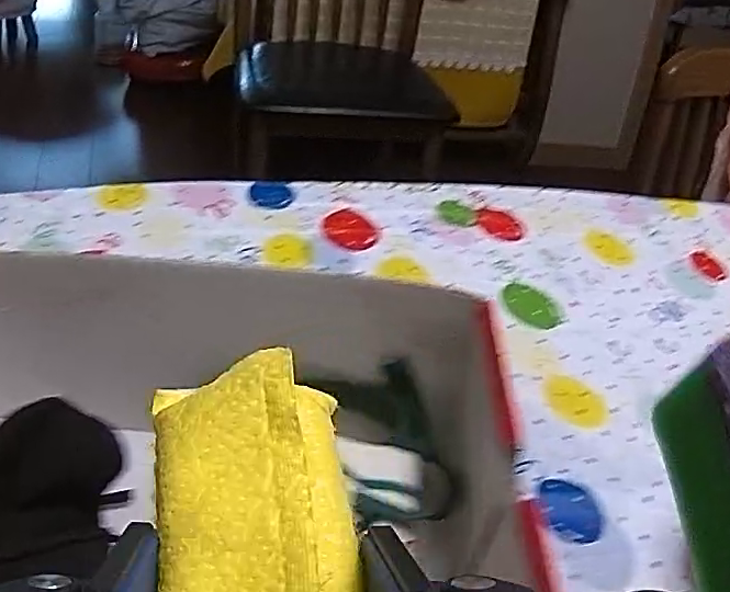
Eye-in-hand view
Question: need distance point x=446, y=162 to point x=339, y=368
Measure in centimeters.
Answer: 188.9 centimeters or so.

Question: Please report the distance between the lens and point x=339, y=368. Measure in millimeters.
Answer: Roughly 409 millimeters.

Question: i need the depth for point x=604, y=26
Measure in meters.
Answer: About 2.191 meters from the camera.

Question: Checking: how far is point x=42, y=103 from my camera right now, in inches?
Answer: 93.8 inches or so.

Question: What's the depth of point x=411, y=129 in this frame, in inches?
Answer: About 63.1 inches from the camera.

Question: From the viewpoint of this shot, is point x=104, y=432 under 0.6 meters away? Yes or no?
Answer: yes

